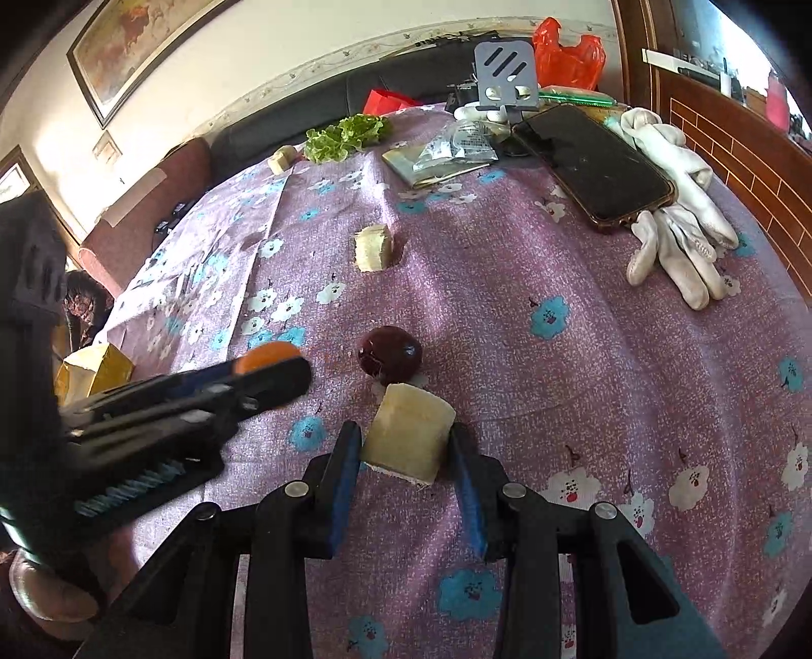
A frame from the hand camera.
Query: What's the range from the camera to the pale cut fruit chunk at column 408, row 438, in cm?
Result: Looks like 10.0 centimetres.
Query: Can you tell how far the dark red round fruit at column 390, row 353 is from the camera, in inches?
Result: Estimated at 5.3 inches.
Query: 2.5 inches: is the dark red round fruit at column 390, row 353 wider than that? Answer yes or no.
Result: no
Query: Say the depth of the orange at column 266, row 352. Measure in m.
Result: About 0.126 metres.
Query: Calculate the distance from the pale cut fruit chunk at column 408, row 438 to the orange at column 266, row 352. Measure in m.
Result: Best guess: 0.072 metres.
